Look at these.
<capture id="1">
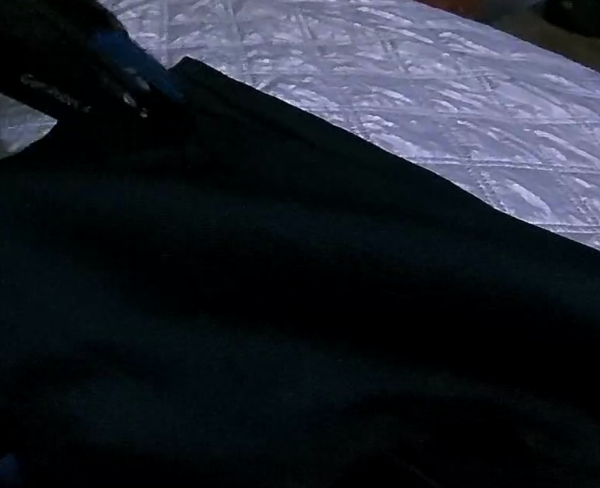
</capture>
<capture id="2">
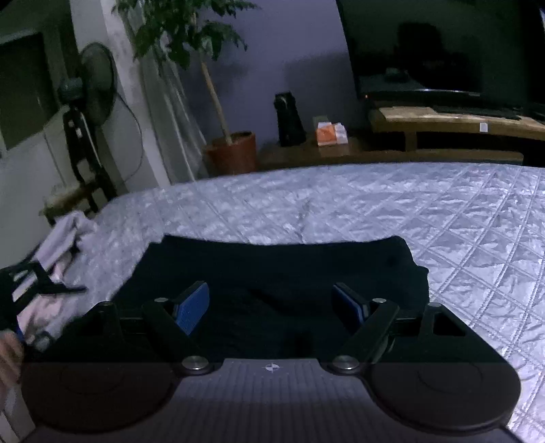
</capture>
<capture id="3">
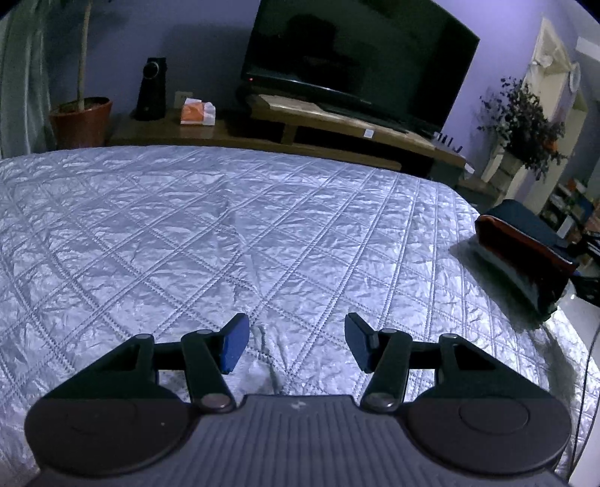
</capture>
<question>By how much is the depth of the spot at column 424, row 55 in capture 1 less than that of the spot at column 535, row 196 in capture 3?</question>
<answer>1.994 meters</answer>
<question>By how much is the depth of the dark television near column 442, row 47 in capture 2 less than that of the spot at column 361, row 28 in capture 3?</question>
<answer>0.162 meters</answer>
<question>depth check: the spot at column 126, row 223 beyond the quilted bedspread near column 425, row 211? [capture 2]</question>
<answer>yes</answer>
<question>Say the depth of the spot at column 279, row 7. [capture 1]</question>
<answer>0.457 meters</answer>
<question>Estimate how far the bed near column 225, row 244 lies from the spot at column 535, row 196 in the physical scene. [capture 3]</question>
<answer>3.636 meters</answer>
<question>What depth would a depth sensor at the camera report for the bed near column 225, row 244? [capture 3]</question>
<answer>0.270 meters</answer>
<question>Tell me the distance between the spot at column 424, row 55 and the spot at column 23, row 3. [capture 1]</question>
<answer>0.301 meters</answer>
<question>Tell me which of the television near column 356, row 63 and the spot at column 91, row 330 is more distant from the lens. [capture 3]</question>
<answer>the television near column 356, row 63</answer>
